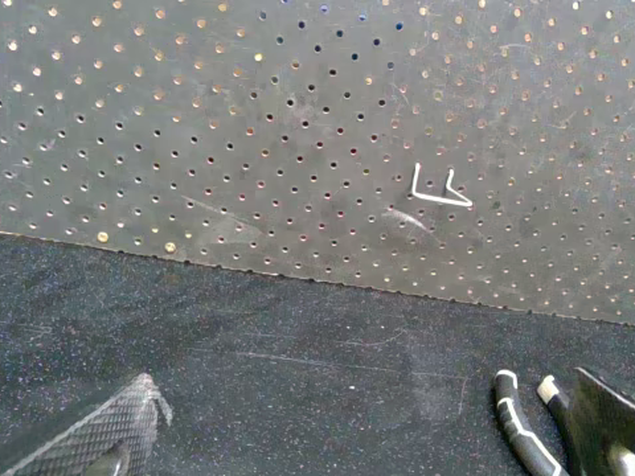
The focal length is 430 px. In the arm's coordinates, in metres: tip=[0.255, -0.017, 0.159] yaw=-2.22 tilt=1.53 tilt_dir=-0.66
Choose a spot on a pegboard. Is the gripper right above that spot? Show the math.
Pegboard: pixel (203, 132)
Spot straight below the gripper: below the picture
Gap right in the picture ≈ -0.119 m
Gap up in the picture ≈ 0.236 m
Picture right, in the arm's axes = (cos(yaw), sin(yaw)) = (cos(-2.22), sin(-2.22)) = (-0.605, -0.797)
Picture up, in the arm's axes = (-sin(yaw), cos(yaw)) = (0.797, -0.605)
Move = gap right · picture right + gap up · picture up = -0.119 · (-0.605, -0.797) + 0.236 · (0.797, -0.605) = (0.260, -0.048) m
New position = tip + move = (0.255, -0.017) + (0.260, -0.048) = (0.515, -0.065) m
Distance to move = √(0.260² + (-0.048)²) = 0.264 m
Lined up (within 0.02 m)? 0.264 ≥ 0.02, so no
